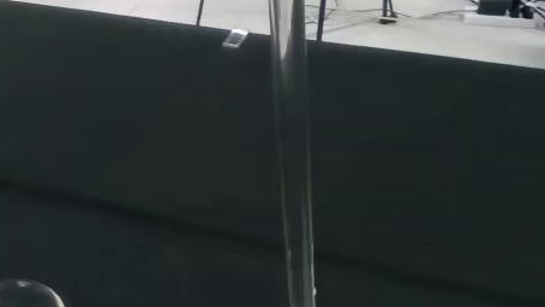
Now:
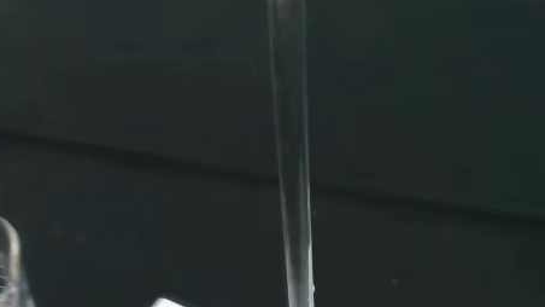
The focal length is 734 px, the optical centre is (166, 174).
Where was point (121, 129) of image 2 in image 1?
[150, 190]
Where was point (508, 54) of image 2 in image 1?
[524, 133]
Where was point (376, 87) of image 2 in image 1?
[397, 160]
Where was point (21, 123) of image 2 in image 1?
[54, 180]
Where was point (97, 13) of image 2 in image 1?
[127, 72]
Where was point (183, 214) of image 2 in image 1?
[211, 279]
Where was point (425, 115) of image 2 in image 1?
[444, 191]
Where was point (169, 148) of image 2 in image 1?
[197, 211]
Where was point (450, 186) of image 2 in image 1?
[469, 264]
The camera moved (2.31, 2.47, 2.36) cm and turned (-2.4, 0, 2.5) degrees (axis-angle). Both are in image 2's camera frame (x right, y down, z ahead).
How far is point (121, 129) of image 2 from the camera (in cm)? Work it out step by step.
In image 1: (150, 190)
Lens distortion: small
With the camera's turn undone = (150, 190) rotated by (2.4, 0, -2.5) degrees = (150, 160)
Disparity in y = 160 - 129 = 31 px
Pixels from centre = 160 - 174 = -14 px
Depth = (focal length · move down - pixels from centre · move ahead) / disparity = (734 · 2.47 - (-14) · 2.36) / 31 = (1812.98 - (-33.04)) / 31 = 1846.02 / 31 = 59.5 cm
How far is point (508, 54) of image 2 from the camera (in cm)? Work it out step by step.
In image 1: (524, 133)
Lens distortion: small
With the camera's turn undone = (524, 133) rotated by (2.4, 0, -2.5) degrees = (523, 86)
Disparity in y = 86 - 54 = 32 px
Pixels from centre = 86 - 174 = -88 px
Depth = (focal length · move down - pixels from centre · move ahead) / disparity = (734 · 2.47 - (-88) · 2.36) / 32 = (1812.98 - (-207.68)) / 32 = 2020.66 / 32 = 63.1 cm
